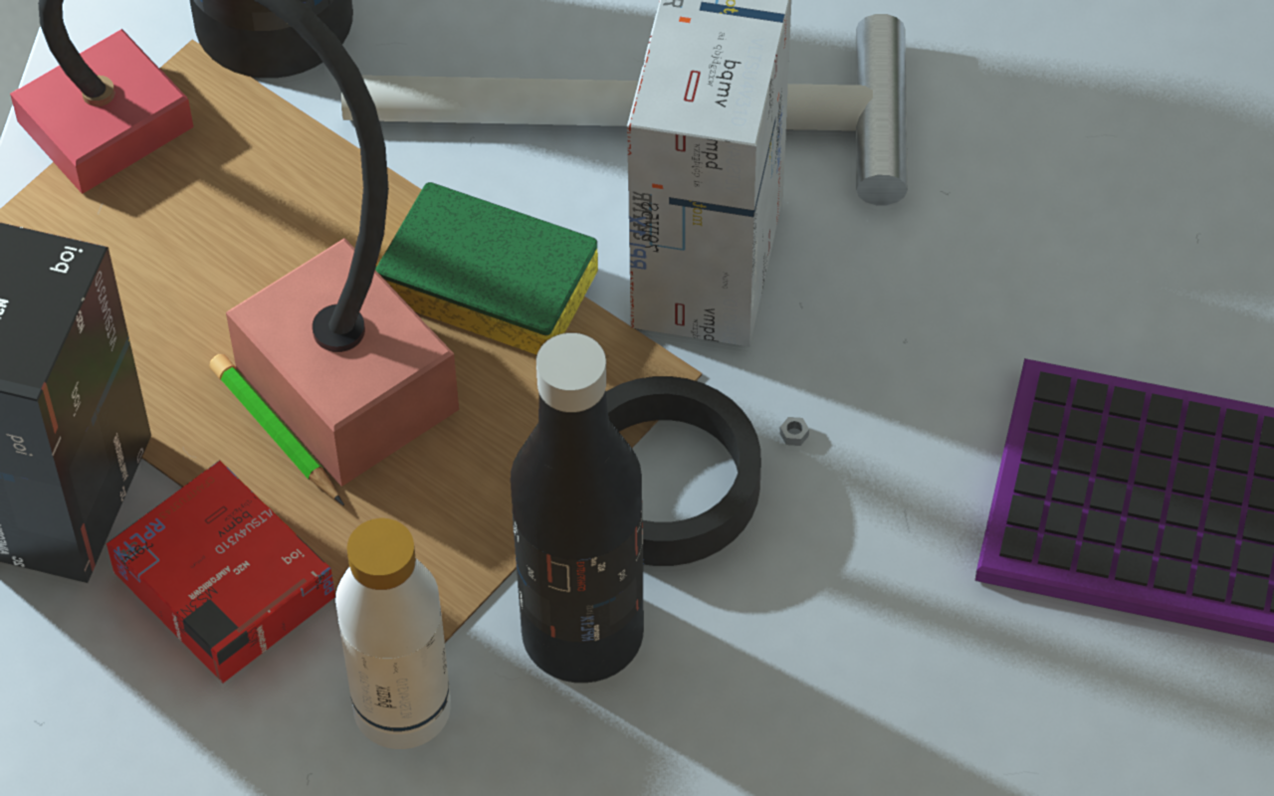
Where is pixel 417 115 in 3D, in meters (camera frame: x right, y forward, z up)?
(-0.118, 1.838, 0.151)

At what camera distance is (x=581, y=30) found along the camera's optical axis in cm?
188.9

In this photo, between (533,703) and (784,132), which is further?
(784,132)

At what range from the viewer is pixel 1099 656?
1666 mm

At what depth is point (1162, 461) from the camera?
170.8 centimetres

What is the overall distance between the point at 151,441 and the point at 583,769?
0.947 ft

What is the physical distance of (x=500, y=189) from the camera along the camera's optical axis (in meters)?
1.828

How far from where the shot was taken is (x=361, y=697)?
161.1 cm

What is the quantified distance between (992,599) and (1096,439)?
0.331ft

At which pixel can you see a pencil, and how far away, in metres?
(273,424), 1.731 metres

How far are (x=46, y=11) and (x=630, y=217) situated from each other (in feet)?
1.034

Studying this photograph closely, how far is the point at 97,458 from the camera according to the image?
5.444ft

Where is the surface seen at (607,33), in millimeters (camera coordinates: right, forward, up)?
(-16, 1887, 201)

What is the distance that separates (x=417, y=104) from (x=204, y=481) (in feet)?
0.864

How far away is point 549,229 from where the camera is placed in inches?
69.92

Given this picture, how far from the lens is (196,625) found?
1643mm
